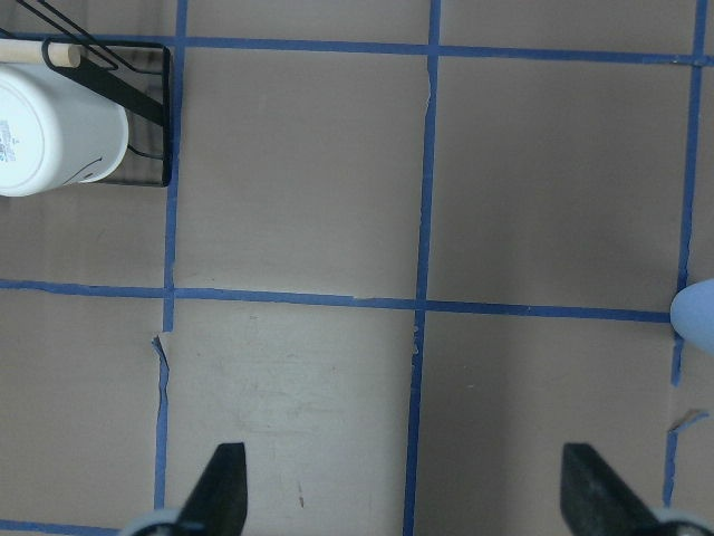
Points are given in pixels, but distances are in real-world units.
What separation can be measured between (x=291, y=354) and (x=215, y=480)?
370mm

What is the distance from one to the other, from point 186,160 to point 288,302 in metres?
0.165

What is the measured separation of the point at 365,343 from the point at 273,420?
114 millimetres

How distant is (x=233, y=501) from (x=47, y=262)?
1.505ft

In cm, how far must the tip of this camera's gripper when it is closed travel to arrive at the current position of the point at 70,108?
32.7

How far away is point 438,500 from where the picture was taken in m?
0.490

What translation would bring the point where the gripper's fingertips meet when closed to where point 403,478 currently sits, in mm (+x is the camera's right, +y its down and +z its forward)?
(29, 140, 330)

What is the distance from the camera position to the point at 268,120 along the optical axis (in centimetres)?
48.7

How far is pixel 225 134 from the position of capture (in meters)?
0.489

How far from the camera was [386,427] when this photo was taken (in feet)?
1.607

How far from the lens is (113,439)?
49.9 cm

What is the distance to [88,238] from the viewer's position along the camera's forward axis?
19.51 inches

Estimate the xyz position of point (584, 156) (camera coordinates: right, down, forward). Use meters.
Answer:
(0.207, -0.104, 0.477)

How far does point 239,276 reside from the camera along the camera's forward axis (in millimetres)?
491

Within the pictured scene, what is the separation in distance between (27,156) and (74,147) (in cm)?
2.9

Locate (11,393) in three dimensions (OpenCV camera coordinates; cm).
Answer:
(-33.9, 12.0, 50.2)

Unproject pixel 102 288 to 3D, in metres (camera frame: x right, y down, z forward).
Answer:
(-0.247, 0.018, 0.496)

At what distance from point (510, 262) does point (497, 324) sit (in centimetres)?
5.9

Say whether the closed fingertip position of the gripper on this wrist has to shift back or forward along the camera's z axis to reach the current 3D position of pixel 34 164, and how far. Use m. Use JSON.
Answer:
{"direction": "forward", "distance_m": 0.179}

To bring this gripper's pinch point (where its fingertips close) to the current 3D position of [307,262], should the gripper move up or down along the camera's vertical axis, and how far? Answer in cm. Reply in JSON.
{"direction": "up", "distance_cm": 6.4}

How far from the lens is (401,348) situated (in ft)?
1.599

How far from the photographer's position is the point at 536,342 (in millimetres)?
483
